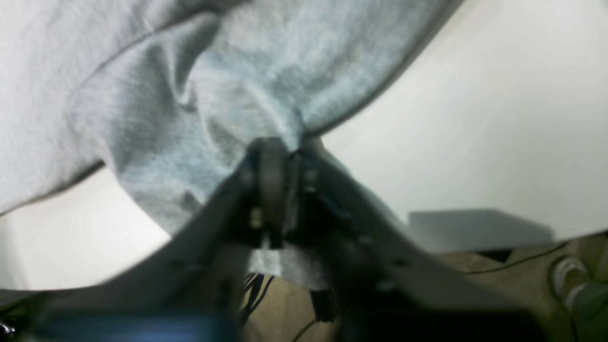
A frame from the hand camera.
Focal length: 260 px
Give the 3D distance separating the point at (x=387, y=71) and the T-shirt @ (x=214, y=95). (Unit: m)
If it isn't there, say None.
0.070 m

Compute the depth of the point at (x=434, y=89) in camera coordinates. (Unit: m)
0.093 m

